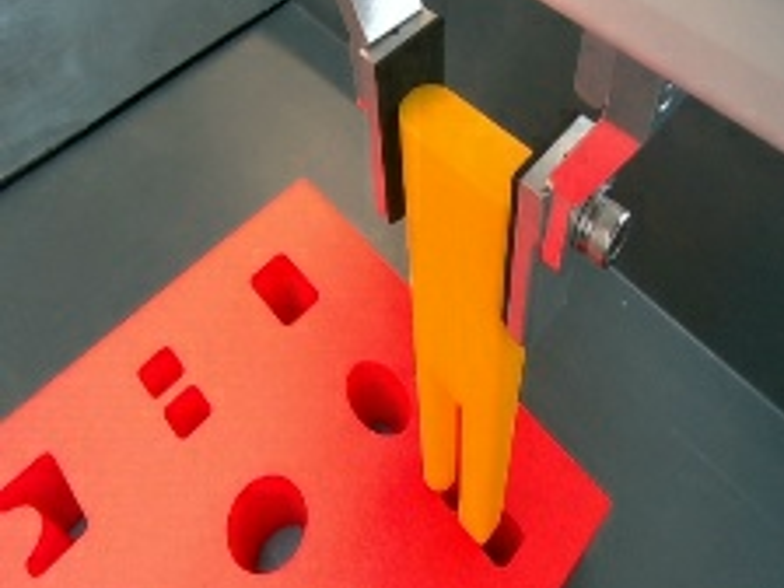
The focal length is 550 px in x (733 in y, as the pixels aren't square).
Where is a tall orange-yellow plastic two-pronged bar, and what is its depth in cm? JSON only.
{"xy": [463, 166], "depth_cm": 12.6}
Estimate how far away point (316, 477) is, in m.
0.249
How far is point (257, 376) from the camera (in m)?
0.270
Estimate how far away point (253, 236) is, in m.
0.308
